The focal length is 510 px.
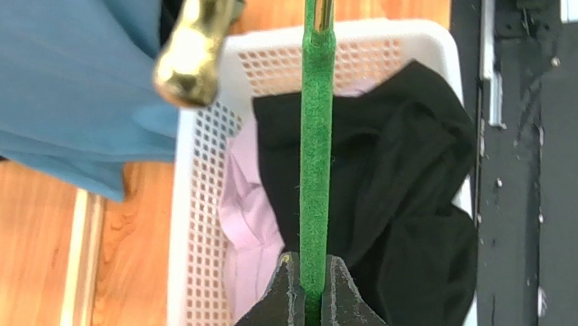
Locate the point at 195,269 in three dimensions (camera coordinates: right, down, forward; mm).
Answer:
(-88, 101, 479)

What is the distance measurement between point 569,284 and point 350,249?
25.3cm

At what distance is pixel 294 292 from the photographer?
108 mm

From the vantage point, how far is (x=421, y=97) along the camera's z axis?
43.7cm

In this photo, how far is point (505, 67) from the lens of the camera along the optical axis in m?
0.562

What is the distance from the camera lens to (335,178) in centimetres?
40.1

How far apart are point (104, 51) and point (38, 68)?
0.202 feet

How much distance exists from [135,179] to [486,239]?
1.342 feet

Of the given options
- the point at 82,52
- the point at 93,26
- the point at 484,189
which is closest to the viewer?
the point at 93,26

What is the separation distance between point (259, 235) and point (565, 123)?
34.3cm

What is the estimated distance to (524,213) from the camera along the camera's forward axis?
507 mm

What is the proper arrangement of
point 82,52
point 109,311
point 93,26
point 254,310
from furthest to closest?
1. point 109,311
2. point 82,52
3. point 93,26
4. point 254,310

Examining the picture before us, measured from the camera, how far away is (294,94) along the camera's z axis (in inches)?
19.37

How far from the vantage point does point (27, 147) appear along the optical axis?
52.3 centimetres

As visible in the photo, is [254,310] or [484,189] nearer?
[254,310]

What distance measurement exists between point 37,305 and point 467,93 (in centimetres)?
55.7

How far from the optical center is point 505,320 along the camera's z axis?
47.9 cm

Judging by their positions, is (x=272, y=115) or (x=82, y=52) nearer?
(x=82, y=52)

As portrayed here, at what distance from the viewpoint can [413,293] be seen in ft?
1.267

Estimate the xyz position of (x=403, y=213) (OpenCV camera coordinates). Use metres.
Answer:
(0.090, 0.040, 0.391)

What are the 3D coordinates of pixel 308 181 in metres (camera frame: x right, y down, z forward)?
(0.004, 0.004, 0.104)

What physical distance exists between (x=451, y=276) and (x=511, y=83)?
0.892 feet

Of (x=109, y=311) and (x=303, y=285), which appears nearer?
(x=303, y=285)
